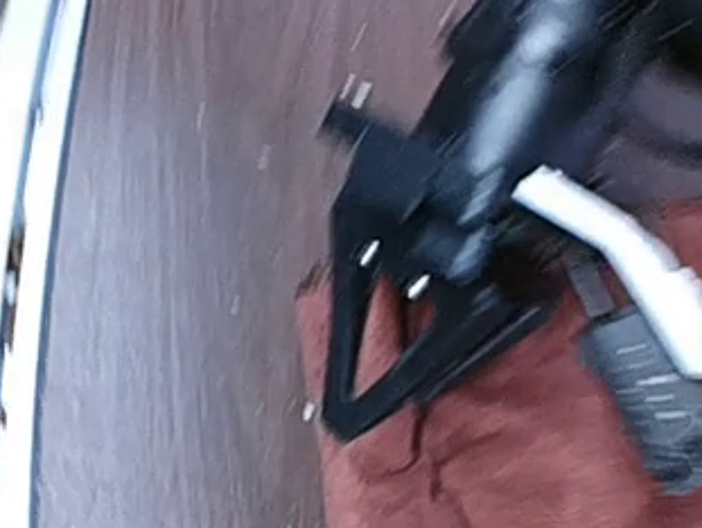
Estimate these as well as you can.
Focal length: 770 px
<question>What depth would a depth sensor at the camera report for point [305, 490]? I need it in m.</question>
<answer>0.267 m</answer>
<question>How far does point [100, 201] sit from point [477, 244]? I need it in m.</question>
<answer>0.168 m</answer>
<question>Which sits closer to the camera, point [477, 244] or point [100, 201], in this frame?</question>
<answer>point [477, 244]</answer>
